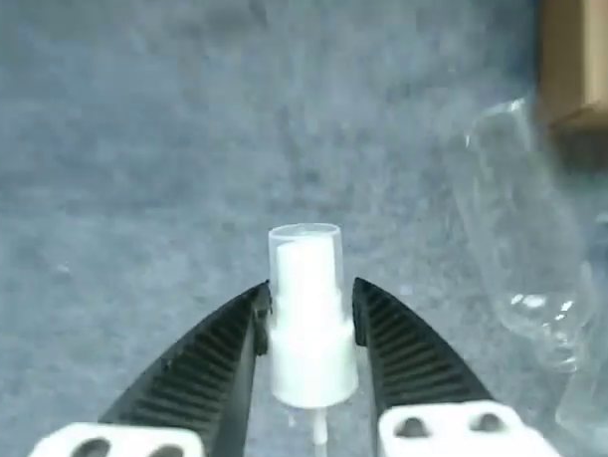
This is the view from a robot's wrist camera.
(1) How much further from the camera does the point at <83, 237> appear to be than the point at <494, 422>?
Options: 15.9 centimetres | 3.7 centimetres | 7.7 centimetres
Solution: 15.9 centimetres
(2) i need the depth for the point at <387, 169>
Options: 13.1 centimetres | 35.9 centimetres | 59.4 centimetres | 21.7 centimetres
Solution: 21.7 centimetres
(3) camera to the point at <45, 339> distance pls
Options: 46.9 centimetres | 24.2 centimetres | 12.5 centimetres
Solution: 24.2 centimetres
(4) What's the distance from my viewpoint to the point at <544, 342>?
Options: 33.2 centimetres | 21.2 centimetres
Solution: 21.2 centimetres
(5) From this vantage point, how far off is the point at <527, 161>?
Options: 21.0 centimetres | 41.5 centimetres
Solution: 21.0 centimetres
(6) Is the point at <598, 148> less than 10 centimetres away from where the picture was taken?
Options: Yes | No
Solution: No
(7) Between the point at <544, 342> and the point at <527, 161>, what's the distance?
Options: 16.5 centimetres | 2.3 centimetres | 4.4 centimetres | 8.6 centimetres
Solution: 8.6 centimetres
